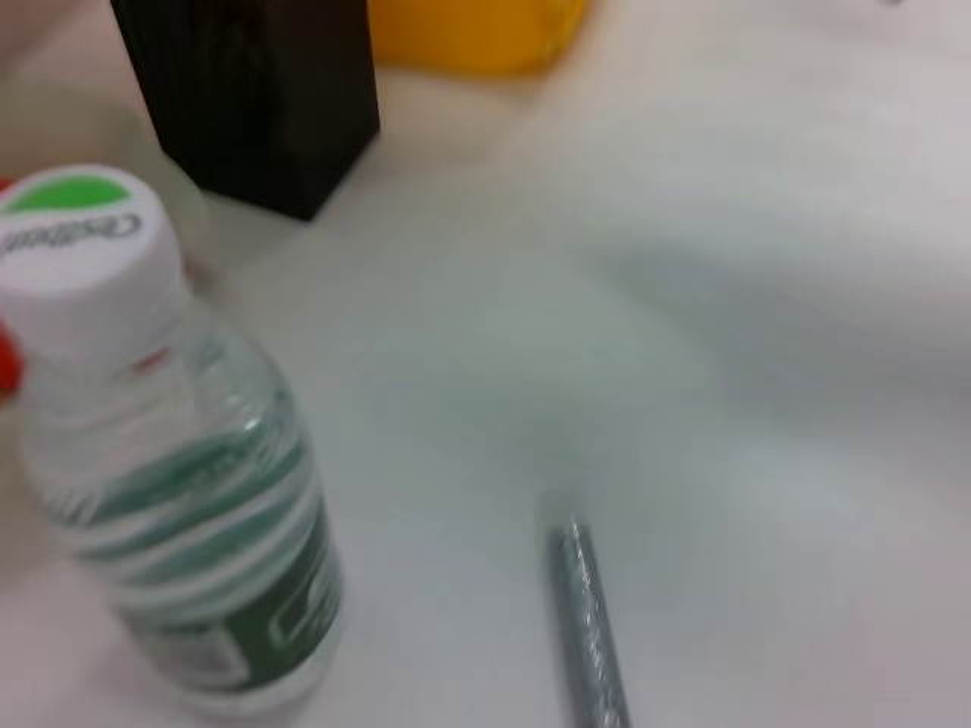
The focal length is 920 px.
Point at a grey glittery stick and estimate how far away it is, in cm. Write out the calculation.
Position in the image: (598, 698)
Opposite edges: (562, 628), (607, 619)
Span in the image = √((607 - 562)² + (628 - 619)²) = 46 px
Actual span ≈ 1.4 cm
Depth = focal length · actual span / span in the image = 920 · 1.4 / 46 = 28.0 cm
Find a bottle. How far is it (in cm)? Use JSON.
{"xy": [167, 443], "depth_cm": 18.1}
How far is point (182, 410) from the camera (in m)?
0.180
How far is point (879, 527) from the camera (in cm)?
31.6
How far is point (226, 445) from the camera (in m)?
0.190
